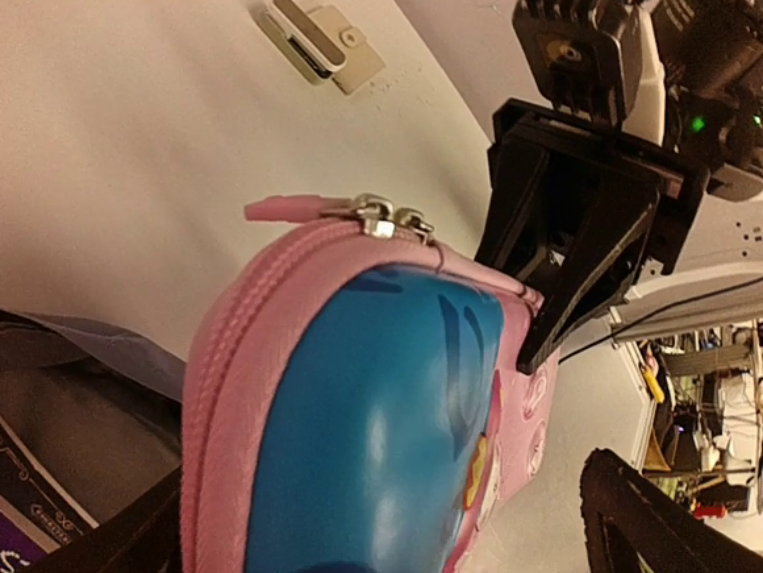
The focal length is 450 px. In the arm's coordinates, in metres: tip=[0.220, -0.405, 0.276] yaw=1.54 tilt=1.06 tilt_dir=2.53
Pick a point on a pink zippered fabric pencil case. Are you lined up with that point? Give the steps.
Pink zippered fabric pencil case: pixel (363, 418)
Where the gripper would land, going straight down: (164, 421)
Gap right in the picture ≈ -0.033 m, ignoring height (the point only appears right of the landing spot because of the viewpoint)
Gap up in the picture ≈ 0.013 m
Picture right, in the arm's axes = (cos(yaw), sin(yaw)) = (cos(1.54), sin(1.54)) = (0.031, 1.000)
Picture up, in the arm's axes = (-sin(yaw), cos(yaw)) = (-1.000, 0.031)
Move = gap right × picture right + gap up × picture up = -0.033 × (0.031, 1.000) + 0.013 × (-1.000, 0.031) = (-0.014, -0.033) m
Target = tip + move = (0.220, -0.405) + (-0.014, -0.033) = (0.206, -0.438) m
Length of the move = √((-0.014)² + (-0.033)²) = 0.036 m
Lined up (within 0.02 m)? 0.036 ≥ 0.02, so no
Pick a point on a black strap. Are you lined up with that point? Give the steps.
Black strap: pixel (138, 540)
Where the gripper would land, going straight down: (164, 421)
Gap right in the picture ≈ -0.060 m
Gap up in the picture ≈ -0.012 m
Picture right, in the arm's axes = (cos(yaw), sin(yaw)) = (cos(1.54), sin(1.54)) = (0.031, 1.000)
Picture up, in the arm's axes = (-sin(yaw), cos(yaw)) = (-1.000, 0.031)
Move = gap right × picture right + gap up × picture up = -0.060 × (0.031, 1.000) + (-0.012) × (-1.000, 0.031) = (0.010, -0.060) m
Target = tip + move = (0.220, -0.405) + (0.010, -0.060) = (0.230, -0.465) m
Length of the move = √(0.010² + (-0.060)²) = 0.061 m
Lined up (within 0.02 m)? 0.061 ≥ 0.02, so no
